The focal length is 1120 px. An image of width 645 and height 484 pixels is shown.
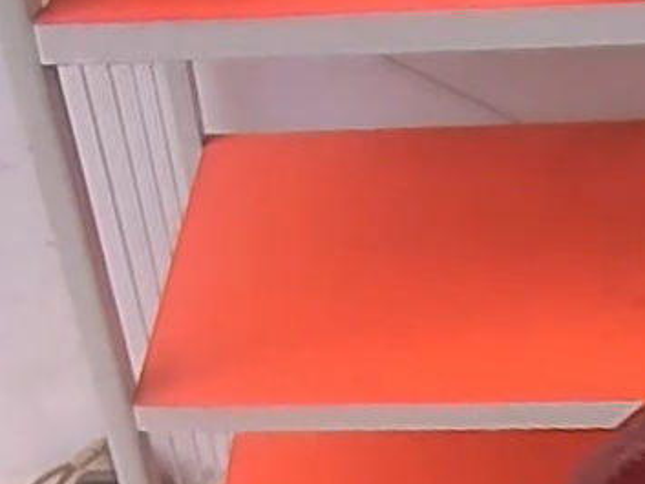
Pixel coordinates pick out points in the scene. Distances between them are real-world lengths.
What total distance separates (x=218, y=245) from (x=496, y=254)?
0.152m

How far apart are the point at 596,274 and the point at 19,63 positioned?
336 mm

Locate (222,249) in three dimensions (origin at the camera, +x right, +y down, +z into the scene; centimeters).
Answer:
(-5.3, 0.4, 59.6)

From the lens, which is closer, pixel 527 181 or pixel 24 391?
pixel 527 181

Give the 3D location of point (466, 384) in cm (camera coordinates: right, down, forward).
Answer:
(7.3, 7.2, 57.3)

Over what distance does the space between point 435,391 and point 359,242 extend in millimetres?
95

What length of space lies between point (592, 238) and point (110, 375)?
27.5 centimetres

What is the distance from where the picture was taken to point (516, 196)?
0.641 m

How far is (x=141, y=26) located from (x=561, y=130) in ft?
1.082

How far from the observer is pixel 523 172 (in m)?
0.652

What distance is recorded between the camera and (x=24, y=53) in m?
0.404

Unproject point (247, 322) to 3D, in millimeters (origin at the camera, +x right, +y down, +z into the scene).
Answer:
(-38, 41, 573)

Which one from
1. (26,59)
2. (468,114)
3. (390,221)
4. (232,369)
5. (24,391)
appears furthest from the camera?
(24,391)

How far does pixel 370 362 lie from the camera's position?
0.574 metres

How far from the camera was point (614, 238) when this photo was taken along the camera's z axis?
2.020 feet

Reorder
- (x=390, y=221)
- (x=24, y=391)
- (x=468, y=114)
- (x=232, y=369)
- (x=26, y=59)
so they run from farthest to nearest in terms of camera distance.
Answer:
(x=24, y=391) → (x=468, y=114) → (x=390, y=221) → (x=232, y=369) → (x=26, y=59)

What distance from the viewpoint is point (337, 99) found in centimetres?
74.2

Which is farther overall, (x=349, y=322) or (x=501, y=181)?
(x=501, y=181)

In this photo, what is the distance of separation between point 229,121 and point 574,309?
0.272 m

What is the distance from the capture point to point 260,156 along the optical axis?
653 millimetres

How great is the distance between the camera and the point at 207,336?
0.561 meters

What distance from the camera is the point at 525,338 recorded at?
0.586m

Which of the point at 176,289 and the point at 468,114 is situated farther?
the point at 468,114
